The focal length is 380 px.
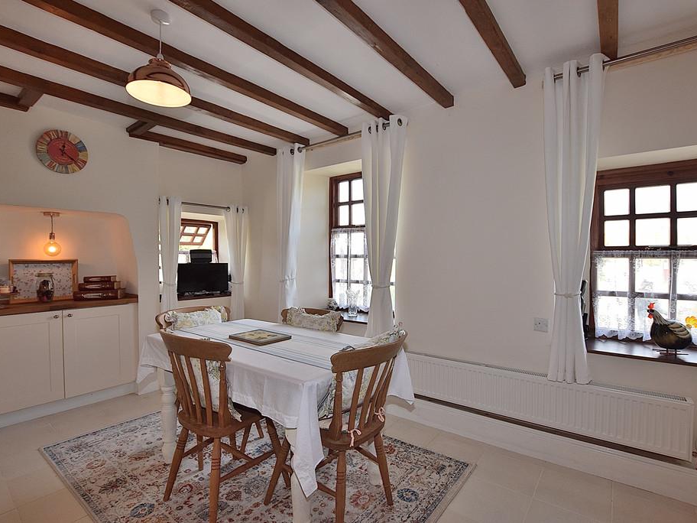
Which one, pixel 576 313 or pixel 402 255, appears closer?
pixel 576 313

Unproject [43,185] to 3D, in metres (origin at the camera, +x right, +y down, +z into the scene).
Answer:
(-2.69, -0.67, 3.36)

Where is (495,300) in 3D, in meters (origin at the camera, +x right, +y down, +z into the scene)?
(1.15, 0.30, 2.97)

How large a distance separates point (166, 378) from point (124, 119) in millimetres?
2572

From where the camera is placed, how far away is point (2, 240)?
11.8 ft

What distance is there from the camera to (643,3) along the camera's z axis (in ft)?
6.65

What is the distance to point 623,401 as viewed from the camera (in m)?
2.37

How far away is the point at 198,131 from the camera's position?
12.6ft

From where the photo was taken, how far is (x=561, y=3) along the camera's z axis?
2040mm

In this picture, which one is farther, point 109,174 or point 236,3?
point 109,174

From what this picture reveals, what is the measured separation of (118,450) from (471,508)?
247 cm

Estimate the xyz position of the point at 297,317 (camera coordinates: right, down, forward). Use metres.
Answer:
(-0.41, 0.46, 3.08)

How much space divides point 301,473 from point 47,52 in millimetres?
2836

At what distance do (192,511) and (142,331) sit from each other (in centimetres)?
241

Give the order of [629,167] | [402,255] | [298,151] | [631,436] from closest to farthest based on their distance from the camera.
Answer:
[631,436] < [629,167] < [402,255] < [298,151]

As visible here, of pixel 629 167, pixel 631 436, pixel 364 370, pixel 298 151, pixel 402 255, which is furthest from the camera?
pixel 298 151

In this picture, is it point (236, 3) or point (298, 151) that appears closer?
point (236, 3)

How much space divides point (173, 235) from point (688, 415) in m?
4.65

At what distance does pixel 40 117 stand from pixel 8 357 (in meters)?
2.08

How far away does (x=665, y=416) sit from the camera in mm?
2245

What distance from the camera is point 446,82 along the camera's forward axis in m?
2.96

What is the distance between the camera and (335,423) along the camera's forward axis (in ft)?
6.15

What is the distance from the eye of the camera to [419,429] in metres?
3.18
